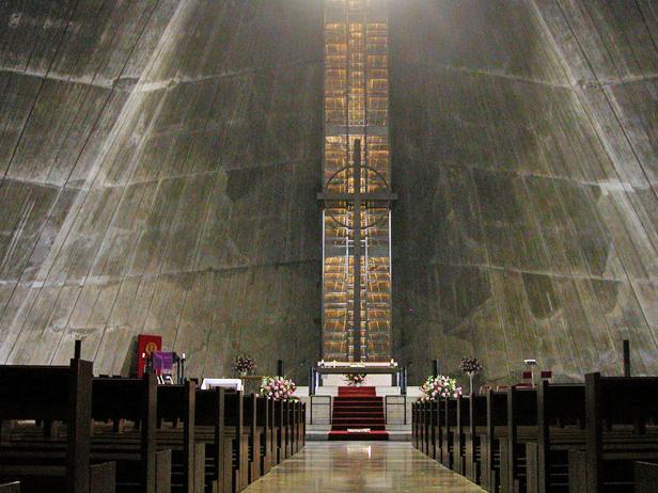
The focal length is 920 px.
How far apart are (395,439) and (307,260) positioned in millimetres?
5367

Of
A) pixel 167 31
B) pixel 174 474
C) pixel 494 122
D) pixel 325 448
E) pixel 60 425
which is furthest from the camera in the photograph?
pixel 494 122

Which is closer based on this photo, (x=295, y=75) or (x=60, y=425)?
(x=60, y=425)

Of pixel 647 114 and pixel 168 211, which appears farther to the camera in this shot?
pixel 168 211

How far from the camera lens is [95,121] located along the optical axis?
13.2 m

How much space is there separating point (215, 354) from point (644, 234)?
27.2ft

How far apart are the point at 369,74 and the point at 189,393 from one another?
49.8 ft

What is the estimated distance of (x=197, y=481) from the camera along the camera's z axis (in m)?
4.47

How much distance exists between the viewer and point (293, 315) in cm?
1832

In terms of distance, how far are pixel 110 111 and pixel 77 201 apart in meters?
1.61

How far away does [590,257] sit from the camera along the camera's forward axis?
16354mm

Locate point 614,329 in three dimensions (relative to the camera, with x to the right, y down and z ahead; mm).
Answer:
(5123, 1485, 16327)

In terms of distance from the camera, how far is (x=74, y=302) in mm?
16025

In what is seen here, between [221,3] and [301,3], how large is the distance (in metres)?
2.22

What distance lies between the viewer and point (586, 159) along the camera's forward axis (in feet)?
49.6

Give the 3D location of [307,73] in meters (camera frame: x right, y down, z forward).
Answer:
(-0.43, -3.44, 18.22)

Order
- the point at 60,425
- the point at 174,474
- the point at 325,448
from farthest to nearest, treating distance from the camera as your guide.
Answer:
the point at 325,448, the point at 60,425, the point at 174,474

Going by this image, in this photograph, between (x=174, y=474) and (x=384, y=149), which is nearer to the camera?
(x=174, y=474)

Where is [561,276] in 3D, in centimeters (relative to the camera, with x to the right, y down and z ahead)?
(433, 57, 1699)

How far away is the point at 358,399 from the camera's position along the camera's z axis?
54.0 ft

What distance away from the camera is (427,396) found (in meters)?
14.4

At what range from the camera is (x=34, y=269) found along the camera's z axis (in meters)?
14.1

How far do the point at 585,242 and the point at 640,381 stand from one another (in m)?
13.4
